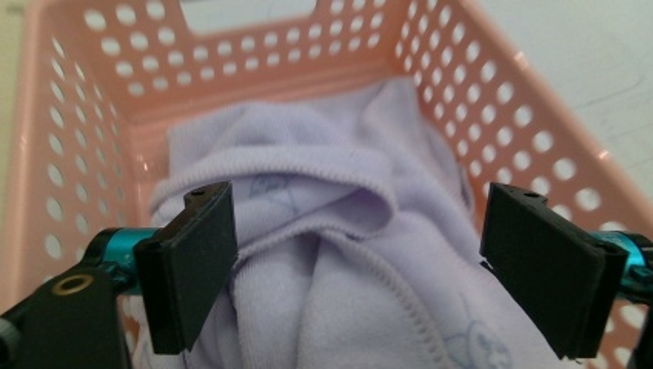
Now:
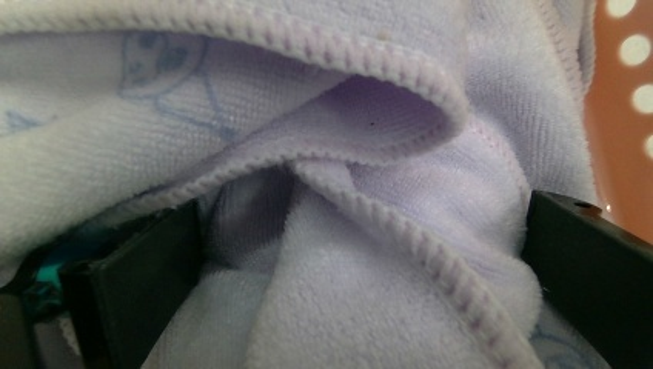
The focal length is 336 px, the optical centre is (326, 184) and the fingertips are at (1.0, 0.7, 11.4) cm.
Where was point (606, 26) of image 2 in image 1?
[474, 181]
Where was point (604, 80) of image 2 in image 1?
[482, 209]
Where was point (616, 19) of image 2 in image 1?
[477, 176]
